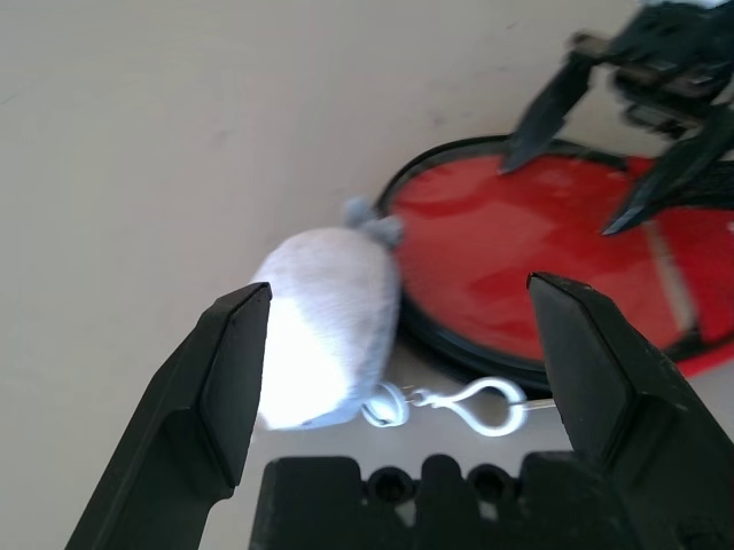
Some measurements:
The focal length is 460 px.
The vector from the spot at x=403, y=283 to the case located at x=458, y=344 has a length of 0.046 meters.
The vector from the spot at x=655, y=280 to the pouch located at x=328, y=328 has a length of 0.175 meters.
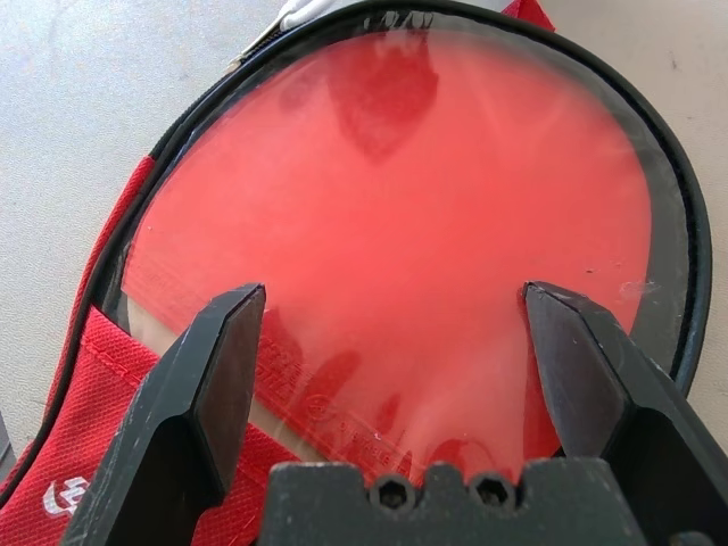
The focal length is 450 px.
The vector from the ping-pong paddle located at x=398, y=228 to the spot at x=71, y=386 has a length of 0.106 meters.
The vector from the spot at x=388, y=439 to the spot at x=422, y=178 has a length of 0.082 meters.
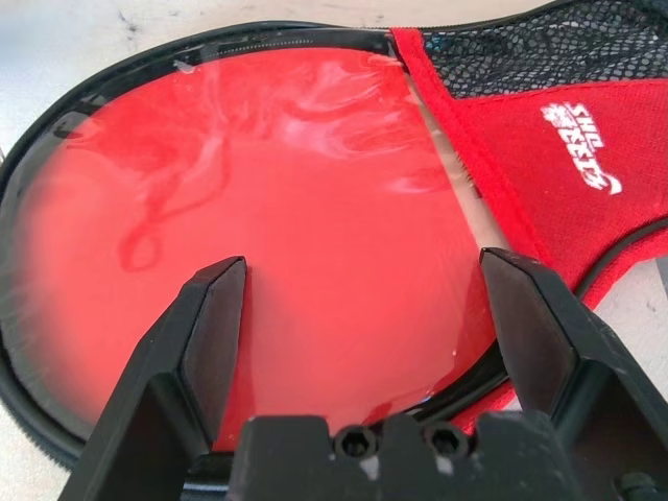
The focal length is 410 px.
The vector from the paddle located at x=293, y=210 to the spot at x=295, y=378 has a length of 0.055 meters.
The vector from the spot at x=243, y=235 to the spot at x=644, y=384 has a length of 0.109 meters.
